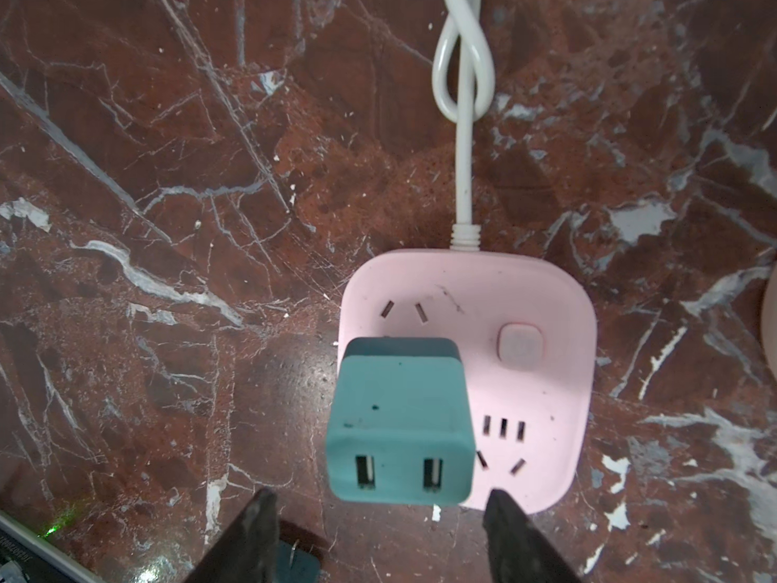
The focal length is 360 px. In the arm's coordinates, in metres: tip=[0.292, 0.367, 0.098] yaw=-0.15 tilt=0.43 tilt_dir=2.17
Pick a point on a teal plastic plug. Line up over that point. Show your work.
Teal plastic plug: at (402, 448)
Where the gripper would land: (377, 494)
Error right in the image ~ 0.008 m
Error up in the image ~ 0.014 m
Image right, in the arm's axes = (cos(yaw), sin(yaw)) = (cos(-0.15), sin(-0.15)) = (0.989, -0.149)
Image up, in the arm's axes = (-sin(yaw), cos(yaw)) = (0.149, 0.989)
Move = error right * image right + error up * image up = 0.008 * (0.989, -0.149) + 0.014 * (0.149, 0.989) = (0.010, 0.013) m
Target = tip + move = (0.292, 0.367) + (0.010, 0.013) = (0.302, 0.380) m
Distance to move = sqrt(0.010**2 + 0.013**2) = 0.016 m
Lined up to begin with (within 0.02 m)? 0.016 < 0.02, so yes
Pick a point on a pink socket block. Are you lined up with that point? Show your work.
Pink socket block: at (503, 303)
Where the gripper would land: (377, 494)
Error right in the image ~ 0.034 m
Error up in the image ~ 0.044 m
Image right, in the arm's axes = (cos(yaw), sin(yaw)) = (cos(-0.15), sin(-0.15)) = (0.989, -0.149)
Image up, in the arm's axes = (-sin(yaw), cos(yaw)) = (0.149, 0.989)
Move = error right * image right + error up * image up = 0.034 * (0.989, -0.149) + 0.044 * (0.149, 0.989) = (0.040, 0.038) m
Target = tip + move = (0.292, 0.367) + (0.040, 0.038) = (0.332, 0.405) m
Distance to move = sqrt(0.040**2 + 0.038**2) = 0.055 m
Lined up (within 0.02 m)? 0.055 >= 0.02, so no
